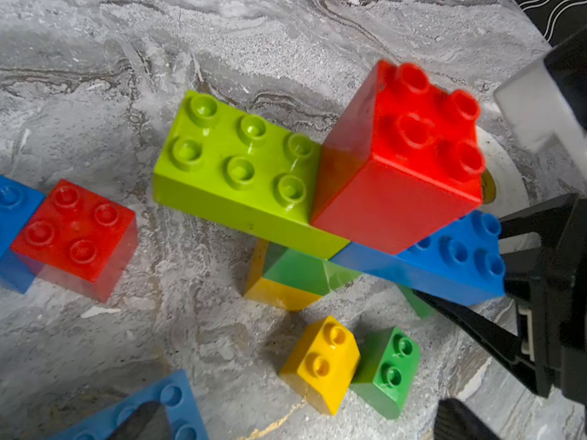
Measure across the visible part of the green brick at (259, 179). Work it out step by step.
Real span ≈ 3.6 cm
Edges: (242, 230), (278, 126)
Span in the image = √((278 − 242)² + (230 − 126)²) = 110 px
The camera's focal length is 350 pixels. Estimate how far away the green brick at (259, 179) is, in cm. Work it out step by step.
Distance from the camera = focal length × real span ÷ span in the image = 350 × 3.6 ÷ 110 = 11.5 cm
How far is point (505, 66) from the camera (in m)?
0.403
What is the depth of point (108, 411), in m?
0.136
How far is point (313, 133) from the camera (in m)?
0.256
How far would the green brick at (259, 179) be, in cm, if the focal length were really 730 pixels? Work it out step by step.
Distance from the camera = focal length × real span ÷ span in the image = 730 × 3.6 ÷ 110 = 23.9 cm
